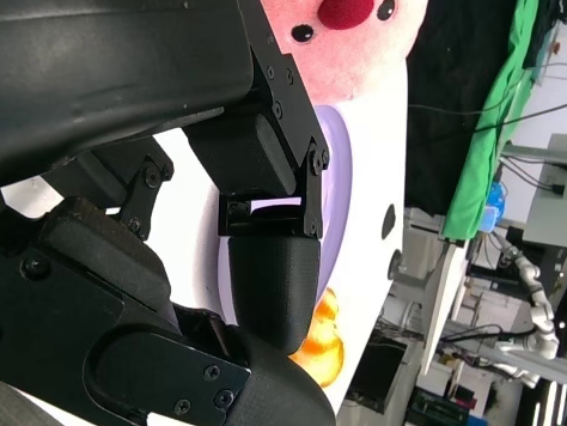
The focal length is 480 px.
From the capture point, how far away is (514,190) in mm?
1935

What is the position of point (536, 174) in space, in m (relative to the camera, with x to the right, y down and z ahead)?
(0.811, -0.125, 1.556)

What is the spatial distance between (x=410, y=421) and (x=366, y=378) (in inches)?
127.97

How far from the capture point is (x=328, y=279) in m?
0.456

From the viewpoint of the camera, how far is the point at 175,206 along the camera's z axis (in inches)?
10.20

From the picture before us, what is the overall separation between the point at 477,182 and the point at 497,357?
1.614 meters

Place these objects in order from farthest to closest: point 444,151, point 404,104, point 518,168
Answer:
point 518,168 → point 444,151 → point 404,104

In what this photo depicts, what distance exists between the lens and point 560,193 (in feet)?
4.609

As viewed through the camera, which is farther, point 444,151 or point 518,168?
point 518,168

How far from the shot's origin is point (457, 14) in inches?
31.57

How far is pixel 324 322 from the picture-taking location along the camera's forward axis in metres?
0.464

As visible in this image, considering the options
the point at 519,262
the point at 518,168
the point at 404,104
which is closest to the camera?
the point at 404,104

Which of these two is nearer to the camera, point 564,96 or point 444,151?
point 444,151

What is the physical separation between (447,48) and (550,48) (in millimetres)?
1001

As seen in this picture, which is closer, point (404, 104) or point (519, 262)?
point (404, 104)

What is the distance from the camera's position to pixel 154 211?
0.801 ft

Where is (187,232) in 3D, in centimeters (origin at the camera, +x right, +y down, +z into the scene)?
(-5.7, 1.2, 27.6)

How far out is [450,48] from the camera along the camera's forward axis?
2.740ft

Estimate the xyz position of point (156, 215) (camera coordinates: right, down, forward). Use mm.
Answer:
(-67, 2, 246)

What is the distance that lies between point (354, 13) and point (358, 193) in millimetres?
369

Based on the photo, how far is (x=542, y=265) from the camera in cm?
238.5

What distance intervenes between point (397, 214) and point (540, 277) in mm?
1921

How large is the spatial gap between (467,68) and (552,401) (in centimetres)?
525.4
